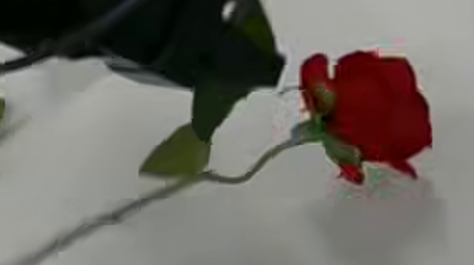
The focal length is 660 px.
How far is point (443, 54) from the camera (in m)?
0.509
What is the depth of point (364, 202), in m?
0.449
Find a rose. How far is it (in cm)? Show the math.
Location: (366, 104)
Edge pixels: (359, 51), (373, 162)
Apparent span = sqrt((373 - 359)^2 + (162 - 51)^2) = 112 px
Physical span: about 6.8 cm
Distance from the camera = focal length * physical span / apparent span = 660 * 6.8 / 112 = 40.1 cm
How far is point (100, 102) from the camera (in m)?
0.702
